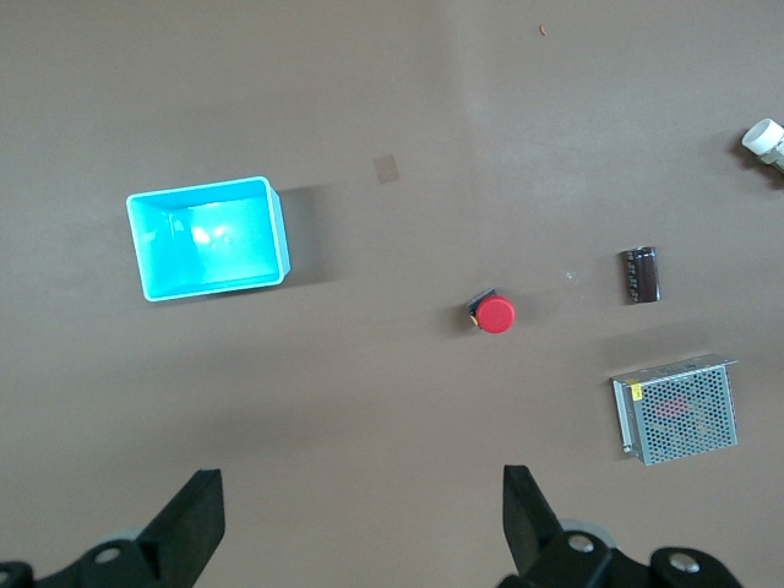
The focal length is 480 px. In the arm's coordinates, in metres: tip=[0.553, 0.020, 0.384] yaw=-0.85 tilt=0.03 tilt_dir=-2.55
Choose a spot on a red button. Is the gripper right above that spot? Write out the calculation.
Red button: at (496, 311)
Where the gripper would land: (388, 313)
Gap right in the picture ≈ 0.112 m
Gap up in the picture ≈ 0.009 m
Picture right, in the arm's axes = (cos(yaw), sin(yaw)) = (cos(-0.85), sin(-0.85)) = (0.660, -0.751)
Picture up, in the arm's axes = (-sin(yaw), cos(yaw)) = (0.751, 0.660)
Move = gap right · picture right + gap up · picture up = 0.112 · (0.660, -0.751) + 0.009 · (0.751, 0.660) = (0.081, -0.078) m
New position = tip + move = (0.553, 0.020) + (0.081, -0.078) = (0.634, -0.058) m
Length of the move = √(0.081² + (-0.078)²) = 0.112 m
Lined up (within 0.02 m)? 0.112 ≥ 0.02, so no
